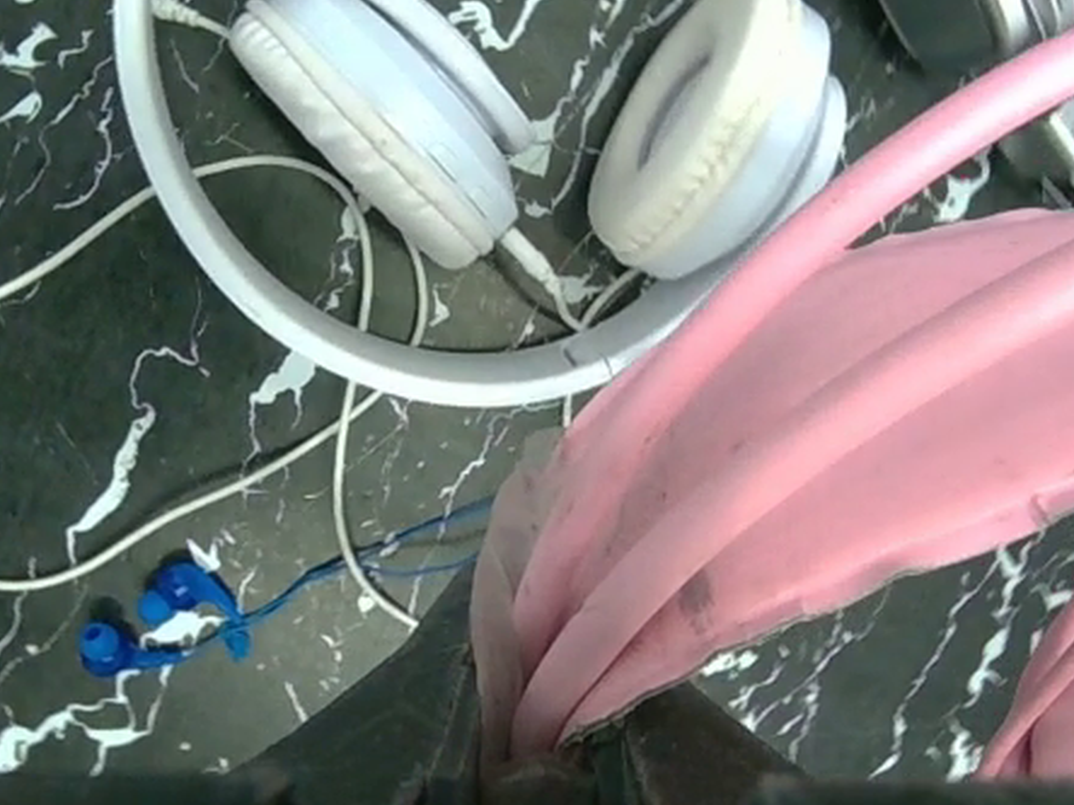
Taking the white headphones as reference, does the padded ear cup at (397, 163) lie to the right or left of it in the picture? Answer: left
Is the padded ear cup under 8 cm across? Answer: yes
